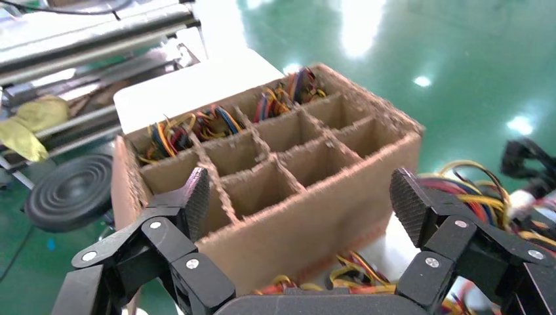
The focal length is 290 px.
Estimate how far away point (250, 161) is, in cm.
51.2
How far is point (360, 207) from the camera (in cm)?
41.0
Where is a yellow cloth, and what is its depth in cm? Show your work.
Position in the image: (41, 114)
Opposite edges: (17, 152), (47, 95)
Apparent size = √((47 − 17)² + (152 − 95)²) = 64 px
Actual size ≈ 34.0 cm
Distance from the camera = focal length × actual size ÷ apparent size = 290 × 34.0 ÷ 64 = 154.1 cm
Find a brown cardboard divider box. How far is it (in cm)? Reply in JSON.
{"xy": [278, 233], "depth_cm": 35.2}
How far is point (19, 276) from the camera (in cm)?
158.2
